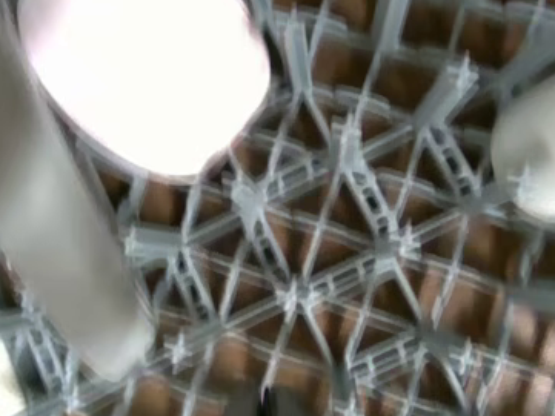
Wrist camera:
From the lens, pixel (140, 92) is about 8.7 inches away.
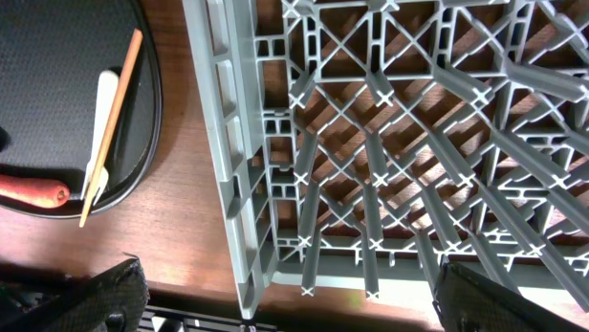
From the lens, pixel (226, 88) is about 8.7 inches away.
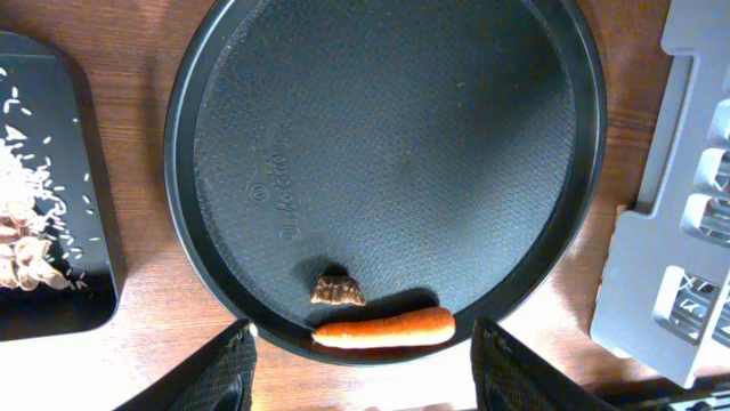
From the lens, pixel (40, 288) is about 10.5 inches away.
